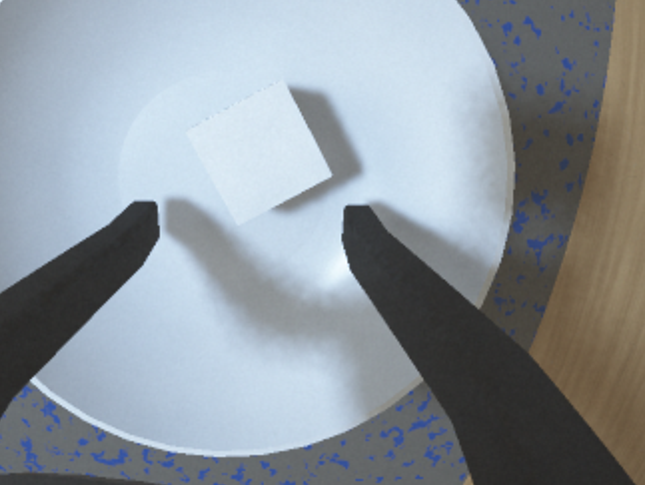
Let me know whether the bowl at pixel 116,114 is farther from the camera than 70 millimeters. yes
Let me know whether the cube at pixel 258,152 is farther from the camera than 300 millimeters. no
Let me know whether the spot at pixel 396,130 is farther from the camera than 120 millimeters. yes
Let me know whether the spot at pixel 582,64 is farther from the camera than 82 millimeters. yes
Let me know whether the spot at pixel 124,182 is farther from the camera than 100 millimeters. yes
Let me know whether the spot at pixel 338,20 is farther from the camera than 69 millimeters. yes
